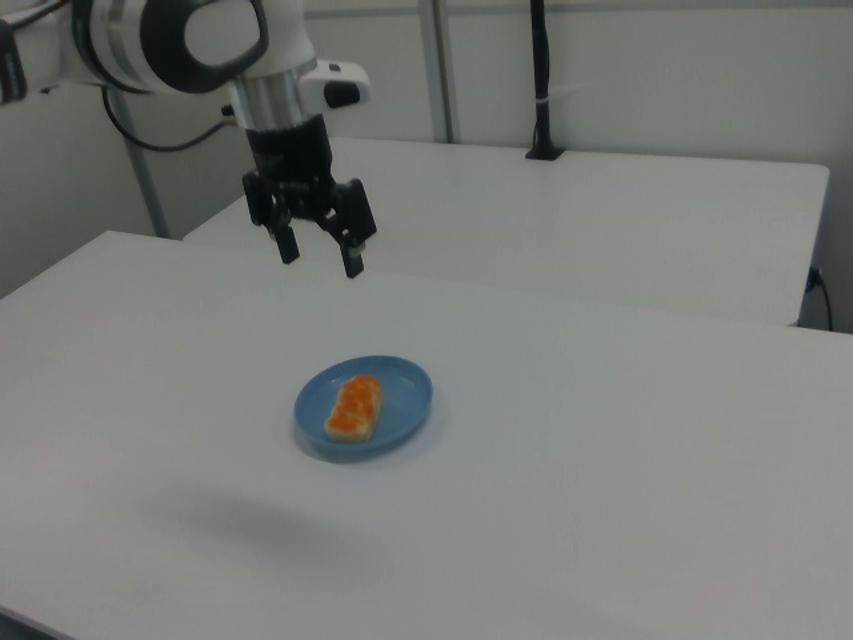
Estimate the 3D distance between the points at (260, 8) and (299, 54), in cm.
5.8
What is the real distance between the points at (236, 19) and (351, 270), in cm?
27.2
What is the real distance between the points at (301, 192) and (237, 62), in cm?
16.7
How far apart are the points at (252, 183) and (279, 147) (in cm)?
9.6
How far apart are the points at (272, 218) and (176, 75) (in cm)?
22.7
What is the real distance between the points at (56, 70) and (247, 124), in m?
0.16
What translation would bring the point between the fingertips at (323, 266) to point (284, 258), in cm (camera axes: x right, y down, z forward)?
-4.4, -1.0, 1.3
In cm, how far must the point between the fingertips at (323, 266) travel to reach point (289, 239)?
5.0
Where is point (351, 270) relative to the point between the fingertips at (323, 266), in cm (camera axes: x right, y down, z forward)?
3.3, 0.7, -3.8
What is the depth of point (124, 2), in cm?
62.9
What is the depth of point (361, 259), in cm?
82.8
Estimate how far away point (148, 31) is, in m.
0.61
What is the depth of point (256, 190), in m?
0.84
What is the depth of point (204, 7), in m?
0.62
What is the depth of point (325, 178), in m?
0.79
